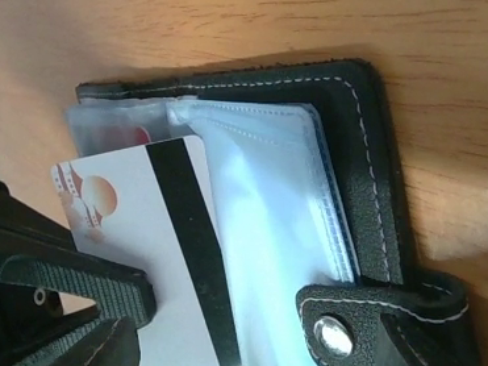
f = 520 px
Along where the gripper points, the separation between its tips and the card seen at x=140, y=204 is 2.2in.
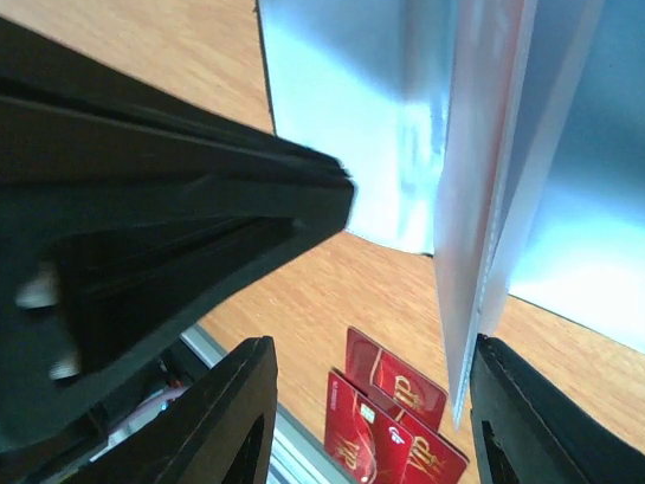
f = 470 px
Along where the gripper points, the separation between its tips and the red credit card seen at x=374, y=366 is 3.5in.
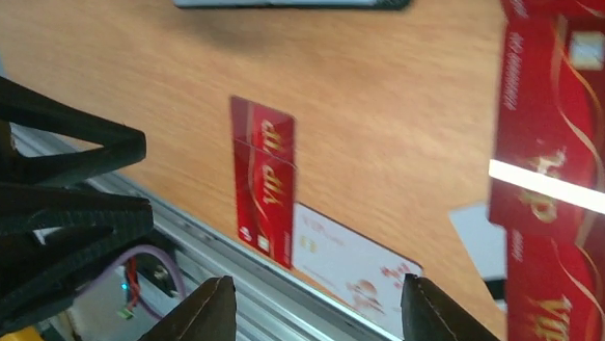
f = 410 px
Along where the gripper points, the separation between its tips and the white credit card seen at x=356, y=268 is 4.6in.
